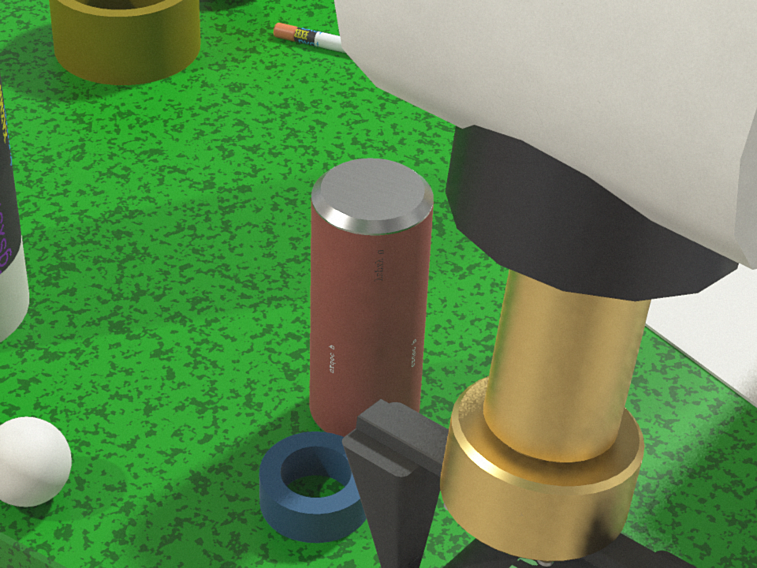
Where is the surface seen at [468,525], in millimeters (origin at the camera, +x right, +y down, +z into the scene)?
(27, 72, 497)

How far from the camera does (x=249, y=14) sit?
1.092 meters

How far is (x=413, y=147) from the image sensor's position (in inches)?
38.71

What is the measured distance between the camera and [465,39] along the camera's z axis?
0.395 m

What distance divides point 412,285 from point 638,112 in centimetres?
36.9

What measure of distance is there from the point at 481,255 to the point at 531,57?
1.721 ft

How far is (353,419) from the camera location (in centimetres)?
77.8

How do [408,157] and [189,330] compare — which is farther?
[408,157]

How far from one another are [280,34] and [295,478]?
38.3 centimetres

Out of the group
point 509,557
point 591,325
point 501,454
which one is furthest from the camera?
point 509,557

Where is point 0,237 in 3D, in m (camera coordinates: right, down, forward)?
(-0.182, -0.023, 0.809)

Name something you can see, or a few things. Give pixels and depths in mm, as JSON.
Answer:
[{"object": "can", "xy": [367, 289], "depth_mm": 727}]

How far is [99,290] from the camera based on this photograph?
87.4 centimetres

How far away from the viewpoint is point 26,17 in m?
1.080

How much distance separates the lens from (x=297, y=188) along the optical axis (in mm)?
948

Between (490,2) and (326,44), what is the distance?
0.678m

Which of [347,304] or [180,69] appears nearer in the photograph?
[347,304]

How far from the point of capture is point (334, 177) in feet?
2.397
